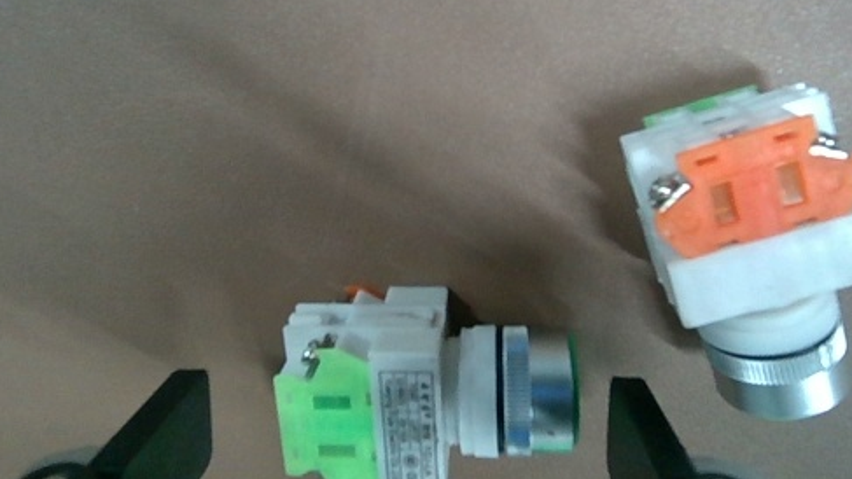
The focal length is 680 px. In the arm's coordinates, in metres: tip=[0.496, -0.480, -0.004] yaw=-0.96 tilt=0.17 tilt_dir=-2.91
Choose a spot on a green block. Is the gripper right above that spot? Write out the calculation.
Green block: pixel (345, 422)
Spot straight below the gripper: (410, 415)
Offset right in the image ~ -0.010 m
Offset up in the image ~ 0.013 m
Image right, in the arm's axes = (cos(yaw), sin(yaw)) = (cos(-0.96), sin(-0.96)) = (0.574, -0.819)
Image up, in the arm's axes = (-sin(yaw), cos(yaw)) = (0.819, 0.574)
Move = offset right * image right + offset up * image up = -0.010 * (0.574, -0.819) + 0.013 * (0.819, 0.574) = (0.005, 0.016) m
Target = tip + move = (0.496, -0.480) + (0.005, 0.016) = (0.501, -0.464) m
Length of the move = sqrt(0.005**2 + 0.016**2) = 0.017 m
Lined up (within 0.02 m)? 0.017 < 0.02, so yes
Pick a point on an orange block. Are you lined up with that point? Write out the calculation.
Orange block: pixel (753, 231)
Spot straight below the gripper: (410, 415)
Offset right in the image ~ 0.067 m
Offset up in the image ~ 0.057 m
Image right, in the arm's axes = (cos(yaw), sin(yaw)) = (cos(-0.96), sin(-0.96)) = (0.574, -0.819)
Image up, in the arm's axes = (-sin(yaw), cos(yaw)) = (0.819, 0.574)
Move = offset right * image right + offset up * image up = 0.067 * (0.574, -0.819) + 0.057 * (0.819, 0.574) = (0.085, -0.022) m
Target = tip + move = (0.496, -0.480) + (0.085, -0.022) = (0.581, -0.502) m
Length of the move = sqrt(0.085**2 + (-0.022)**2) = 0.088 m
Lined up (within 0.02 m)? 0.088 >= 0.02, so no
